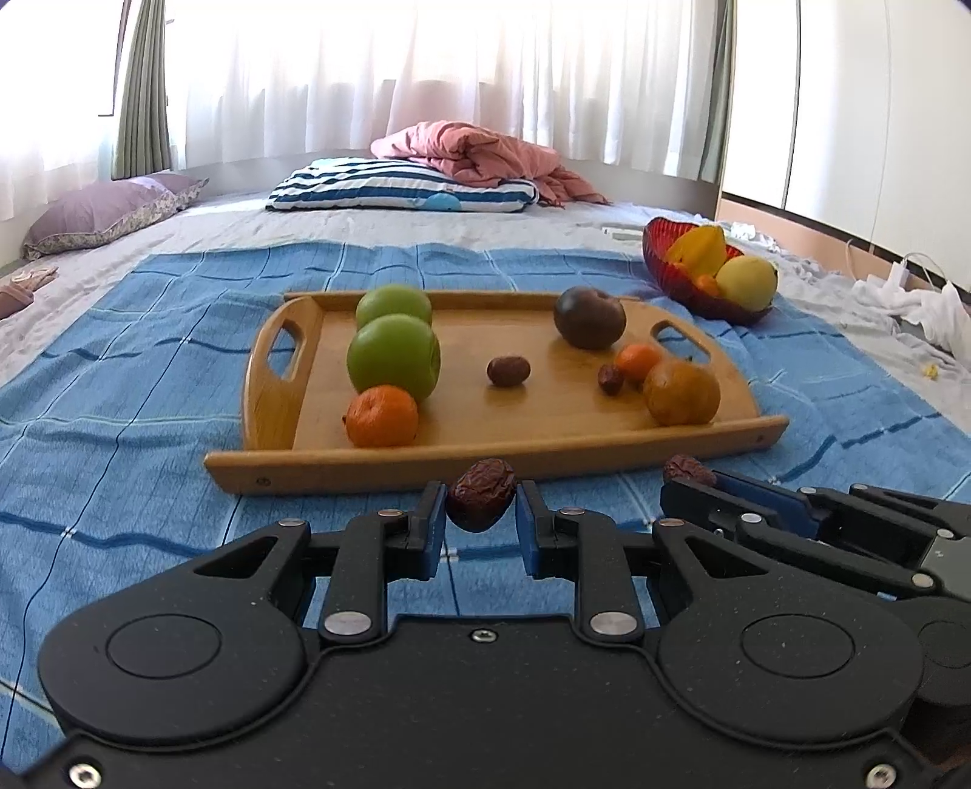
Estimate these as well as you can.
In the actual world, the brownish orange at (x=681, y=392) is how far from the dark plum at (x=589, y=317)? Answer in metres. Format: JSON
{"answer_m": 0.126}
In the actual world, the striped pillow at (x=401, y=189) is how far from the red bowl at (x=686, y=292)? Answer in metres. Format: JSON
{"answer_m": 0.759}
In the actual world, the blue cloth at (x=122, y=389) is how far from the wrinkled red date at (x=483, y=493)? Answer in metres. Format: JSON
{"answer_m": 0.304}
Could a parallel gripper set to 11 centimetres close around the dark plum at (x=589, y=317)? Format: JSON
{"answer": true}
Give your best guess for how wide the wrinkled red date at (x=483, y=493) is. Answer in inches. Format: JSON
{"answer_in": 0.8}
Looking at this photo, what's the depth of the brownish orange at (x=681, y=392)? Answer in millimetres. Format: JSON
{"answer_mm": 262}
